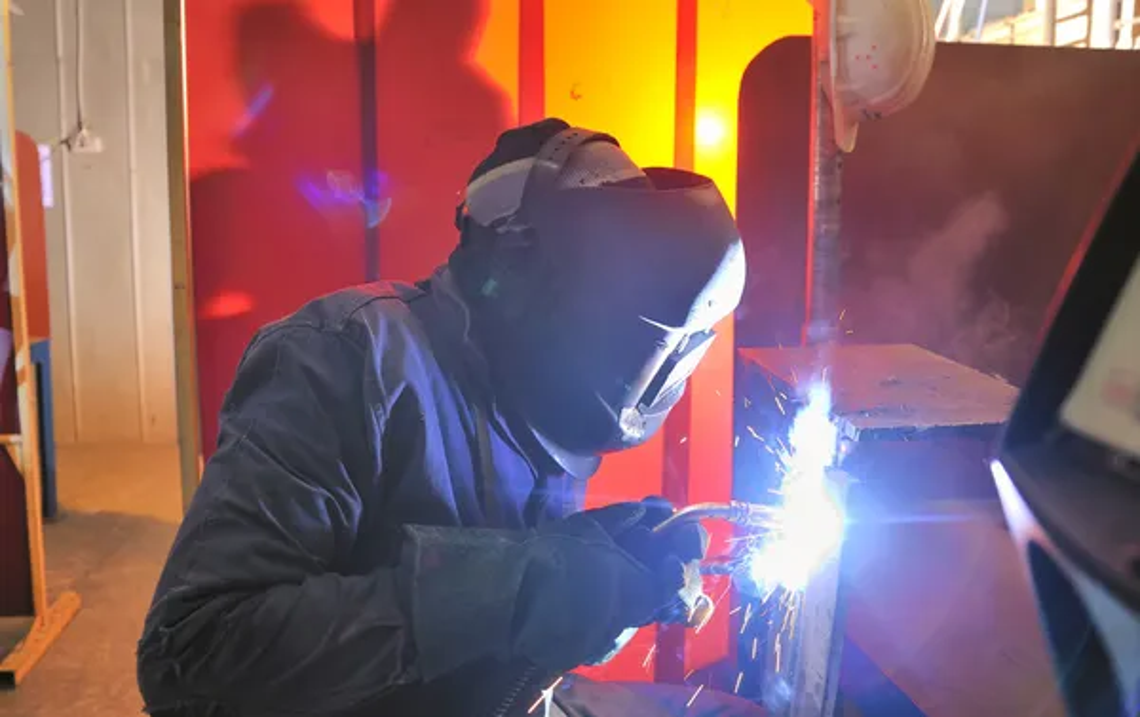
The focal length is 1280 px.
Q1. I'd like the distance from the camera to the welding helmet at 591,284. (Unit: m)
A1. It's 1.264 m away.

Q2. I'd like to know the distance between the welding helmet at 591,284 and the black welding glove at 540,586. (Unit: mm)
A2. I'd say 298 mm.

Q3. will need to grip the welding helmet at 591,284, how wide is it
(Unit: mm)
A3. Probably around 280 mm.

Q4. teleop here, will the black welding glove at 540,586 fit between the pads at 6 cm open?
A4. no

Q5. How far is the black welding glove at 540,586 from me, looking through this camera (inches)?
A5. It's 48.5 in away.

